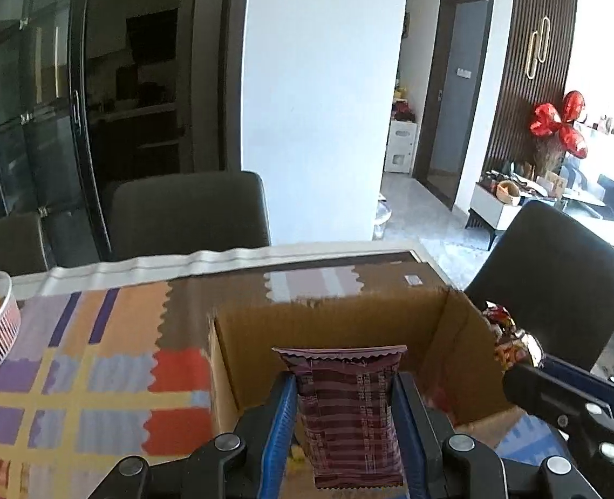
what is distance of the spot at pixel (443, 201) to the camera
[m] Roughly is fine.
3.0 m

Not the pixel distance, the real one: how far is the spot at pixel (530, 173) from the spot at pixel (428, 246)? [m] Roughly is fine.
1.1 m

For this image, determine the depth of the spot at pixel (241, 111). [m] Roughly is fine.
1.2 m

